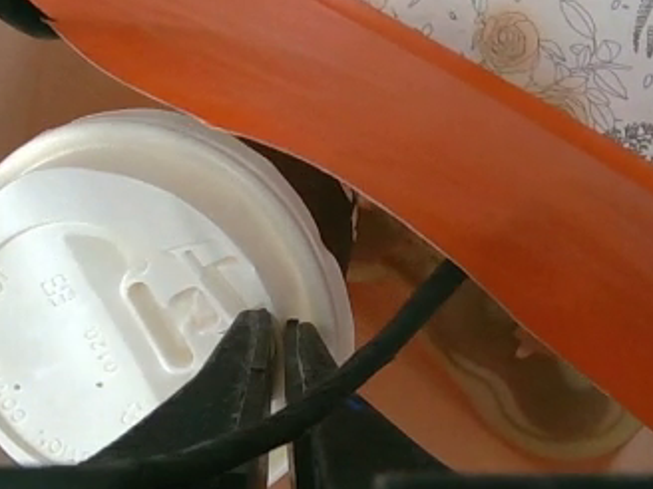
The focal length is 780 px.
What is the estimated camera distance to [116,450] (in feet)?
0.269

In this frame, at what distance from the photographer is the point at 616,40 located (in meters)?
0.331

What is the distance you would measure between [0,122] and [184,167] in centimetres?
8.2

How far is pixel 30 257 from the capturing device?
0.154 m

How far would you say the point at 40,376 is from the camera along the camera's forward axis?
0.163 m

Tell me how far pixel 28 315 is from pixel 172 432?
0.085 metres

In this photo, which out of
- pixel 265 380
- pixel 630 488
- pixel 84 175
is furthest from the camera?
pixel 84 175

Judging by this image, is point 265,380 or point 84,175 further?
point 84,175

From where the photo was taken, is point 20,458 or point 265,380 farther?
point 20,458

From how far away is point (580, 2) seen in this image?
33.3cm

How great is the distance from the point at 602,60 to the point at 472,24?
0.191 ft

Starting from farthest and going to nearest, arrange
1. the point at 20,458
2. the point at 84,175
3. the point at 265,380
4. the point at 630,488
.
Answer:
1. the point at 20,458
2. the point at 84,175
3. the point at 265,380
4. the point at 630,488

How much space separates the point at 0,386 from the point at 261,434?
10.1cm

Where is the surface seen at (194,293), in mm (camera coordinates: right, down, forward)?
(-26, 9, 150)

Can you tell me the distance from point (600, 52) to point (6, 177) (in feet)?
0.867

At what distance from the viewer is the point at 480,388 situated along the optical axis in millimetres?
324

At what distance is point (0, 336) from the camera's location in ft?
0.532

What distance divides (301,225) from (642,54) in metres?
0.236

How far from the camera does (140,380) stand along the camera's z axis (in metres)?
0.158

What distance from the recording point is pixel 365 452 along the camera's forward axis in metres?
0.082

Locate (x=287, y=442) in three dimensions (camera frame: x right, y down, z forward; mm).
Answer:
(-5, 23, 92)

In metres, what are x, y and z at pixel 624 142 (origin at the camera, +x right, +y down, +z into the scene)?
(0.127, -0.044, 0.340)

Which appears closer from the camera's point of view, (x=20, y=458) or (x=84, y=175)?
(x=84, y=175)
